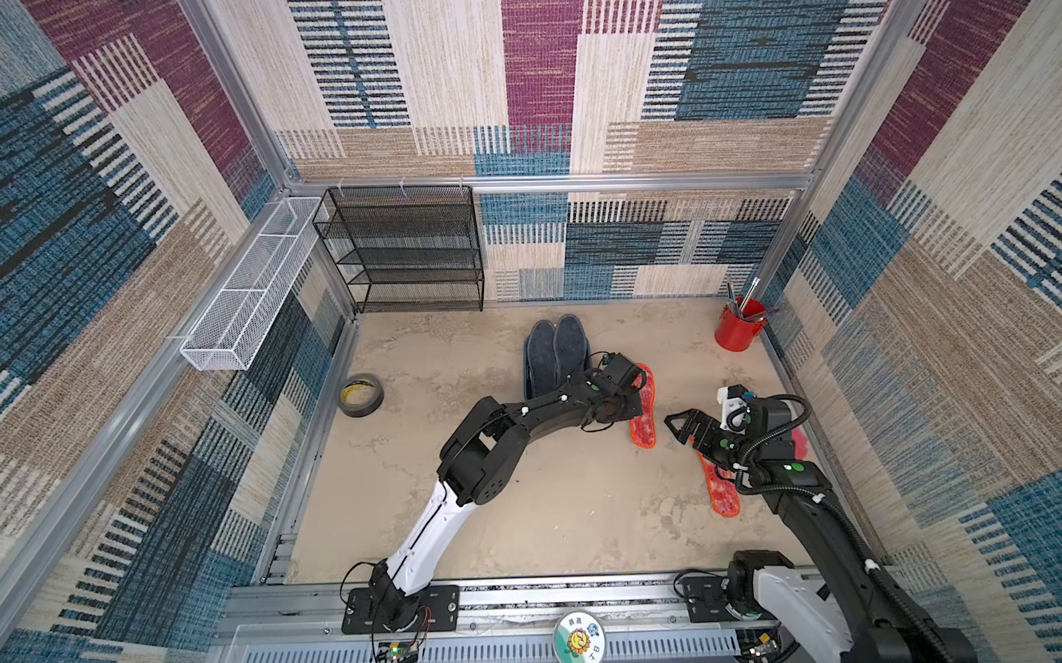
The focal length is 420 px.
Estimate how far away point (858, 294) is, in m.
0.854
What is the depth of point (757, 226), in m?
1.083
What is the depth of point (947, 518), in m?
0.686
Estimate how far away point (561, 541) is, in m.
0.826
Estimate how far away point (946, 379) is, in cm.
67.5
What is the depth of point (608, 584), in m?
0.785
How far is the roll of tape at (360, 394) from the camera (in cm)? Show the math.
Edges: (336, 394), (385, 394)
Actual size ≈ 11.9 cm
Size in pixels = 385 - 336 = 49 px
Depth = focal length · actual size / size in pixels = 420 · 11.9 / 49 = 102.0 cm
